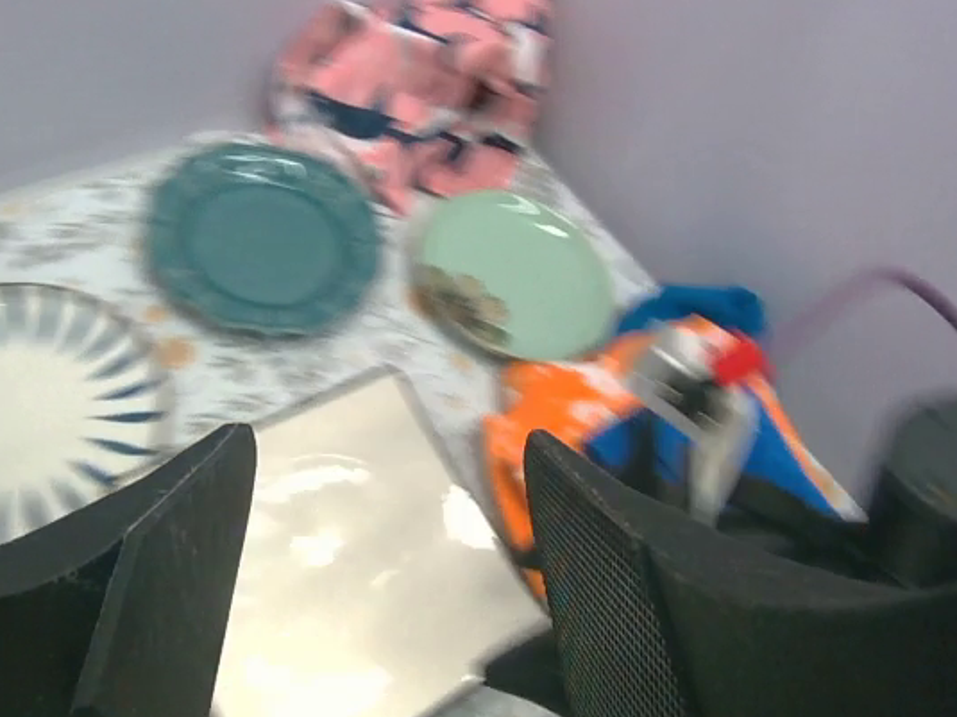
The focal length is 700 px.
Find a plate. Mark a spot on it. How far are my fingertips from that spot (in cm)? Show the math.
Where the fingertips would meet: at (383, 441), depth ≈ 14.9 cm
Plate: at (263, 242), depth ≈ 60.2 cm
Ahead = object depth - fingertip depth = 60.2 - 14.9 = 45.3 cm
Right of the fingertips ≈ -10.7 cm
Down from the fingertips ≈ -11.6 cm
Distance = √(ahead² + right² + down²) = √(45.3² + (-10.7)² + (-11.6)²) = 48.0 cm
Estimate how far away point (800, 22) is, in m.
0.566
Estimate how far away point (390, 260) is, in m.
0.641
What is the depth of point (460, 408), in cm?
58.2
